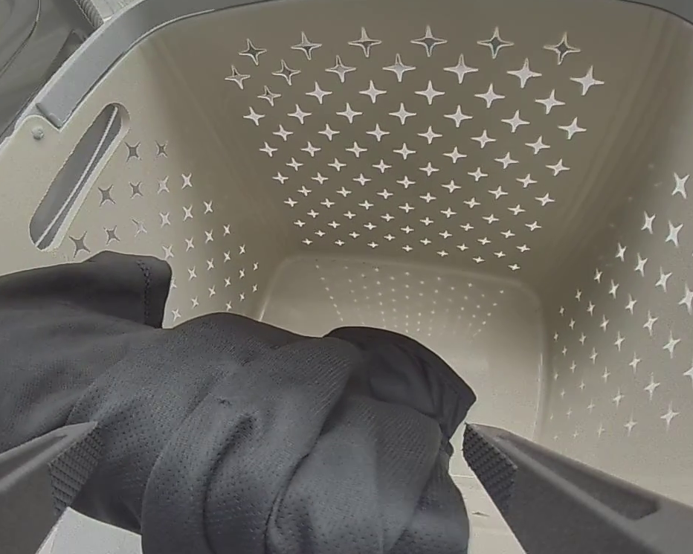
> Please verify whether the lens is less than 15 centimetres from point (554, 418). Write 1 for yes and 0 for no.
0
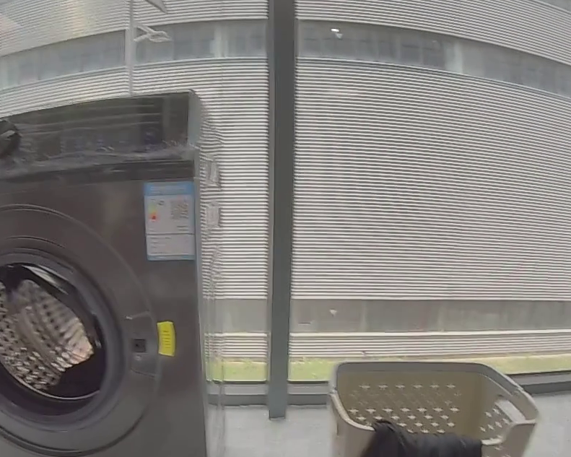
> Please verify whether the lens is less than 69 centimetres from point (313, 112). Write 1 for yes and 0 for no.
0
